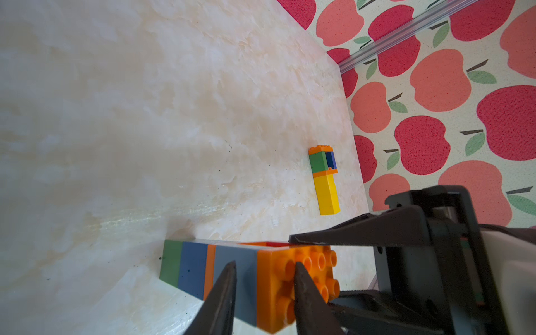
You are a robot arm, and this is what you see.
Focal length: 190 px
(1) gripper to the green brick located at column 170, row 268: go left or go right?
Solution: Left
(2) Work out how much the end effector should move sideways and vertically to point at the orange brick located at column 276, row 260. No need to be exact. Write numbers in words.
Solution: Right: one centimetre, up: one centimetre
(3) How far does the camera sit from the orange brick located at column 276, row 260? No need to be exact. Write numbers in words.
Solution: Nine centimetres
